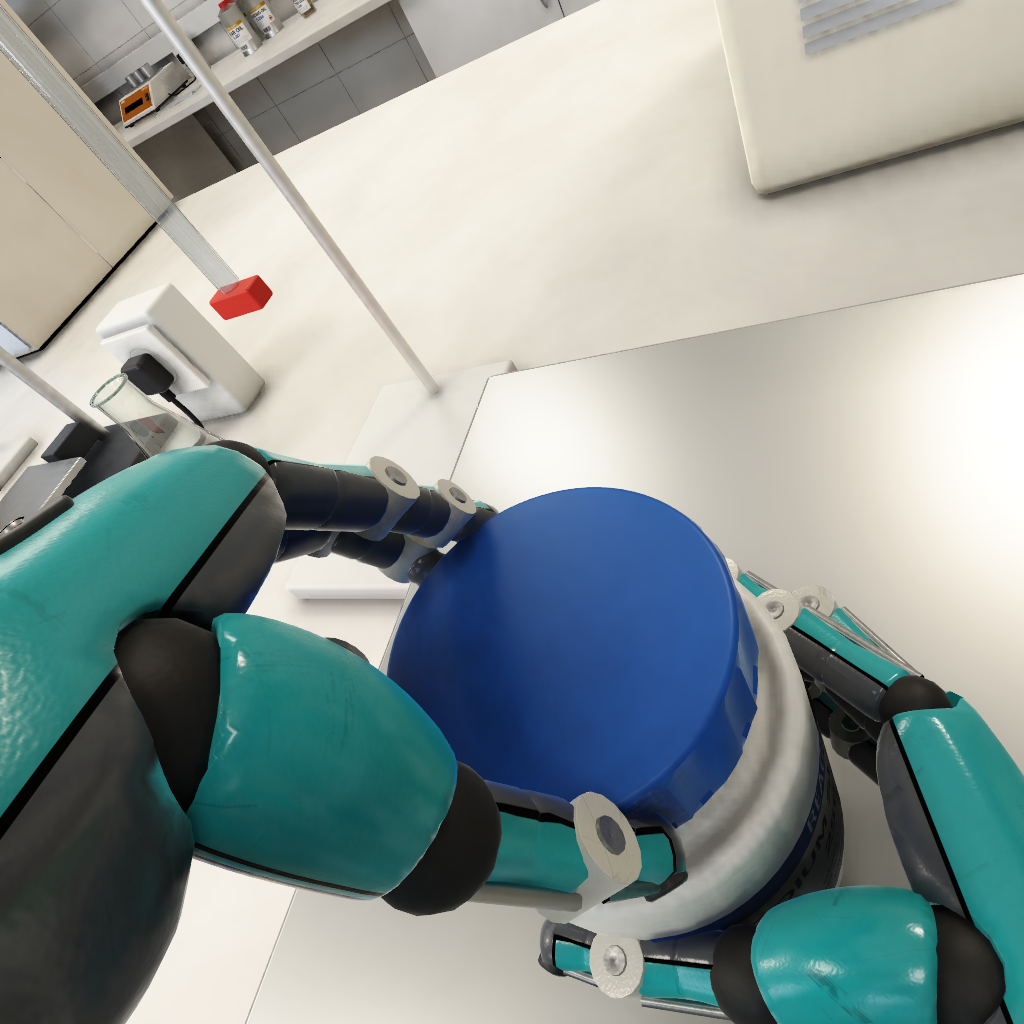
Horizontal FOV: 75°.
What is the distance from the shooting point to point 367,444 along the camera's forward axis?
1.887 ft

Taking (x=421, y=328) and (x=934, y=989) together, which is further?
(x=421, y=328)

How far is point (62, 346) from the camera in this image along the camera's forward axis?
130.1cm

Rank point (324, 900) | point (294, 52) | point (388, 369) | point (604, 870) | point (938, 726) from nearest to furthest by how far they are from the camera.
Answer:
point (604, 870), point (938, 726), point (324, 900), point (388, 369), point (294, 52)

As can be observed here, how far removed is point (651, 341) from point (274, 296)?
63.8 centimetres

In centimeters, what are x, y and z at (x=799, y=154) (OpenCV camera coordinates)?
(22.5, -28.0, 52.4)

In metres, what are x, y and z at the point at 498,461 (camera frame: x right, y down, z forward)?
(-0.006, -0.024, 0.315)

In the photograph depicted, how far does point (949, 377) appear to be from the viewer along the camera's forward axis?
23.4 centimetres

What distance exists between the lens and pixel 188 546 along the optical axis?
6.4 centimetres

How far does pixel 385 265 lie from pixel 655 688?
830 millimetres

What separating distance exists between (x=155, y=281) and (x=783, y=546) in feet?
4.544

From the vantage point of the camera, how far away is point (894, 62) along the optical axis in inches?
18.15

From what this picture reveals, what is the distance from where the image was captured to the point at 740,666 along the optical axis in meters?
0.095

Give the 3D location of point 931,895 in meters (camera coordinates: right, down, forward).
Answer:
(0.061, 0.055, 0.097)

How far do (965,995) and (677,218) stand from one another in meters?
0.617

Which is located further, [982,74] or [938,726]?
[982,74]

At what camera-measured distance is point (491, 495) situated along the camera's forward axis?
30.3cm

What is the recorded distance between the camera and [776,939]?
102mm

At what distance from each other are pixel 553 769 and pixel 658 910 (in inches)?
1.25

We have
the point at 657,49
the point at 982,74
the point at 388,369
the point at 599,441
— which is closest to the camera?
the point at 599,441

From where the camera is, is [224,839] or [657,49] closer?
[224,839]

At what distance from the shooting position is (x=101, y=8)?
10.124 feet

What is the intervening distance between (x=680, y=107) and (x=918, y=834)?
0.809m
